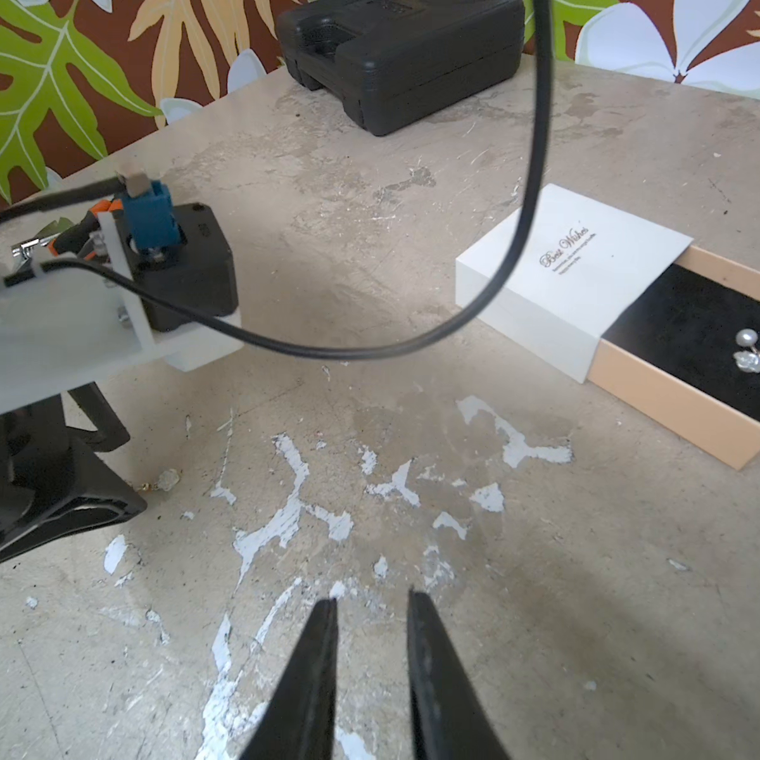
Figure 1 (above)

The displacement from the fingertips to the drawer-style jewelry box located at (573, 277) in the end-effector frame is 10.8 cm right, 3.1 cm up and 16.5 cm forward.
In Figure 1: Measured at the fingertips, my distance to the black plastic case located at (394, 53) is 43.2 cm.
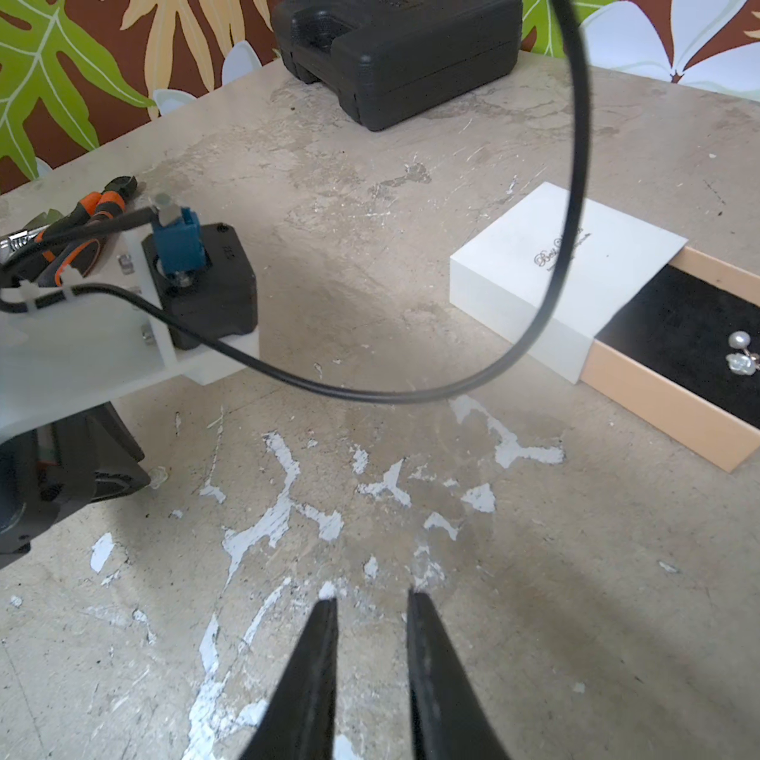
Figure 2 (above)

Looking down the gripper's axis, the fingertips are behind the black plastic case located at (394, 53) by 39.7 cm.
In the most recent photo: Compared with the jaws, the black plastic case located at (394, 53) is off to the right.
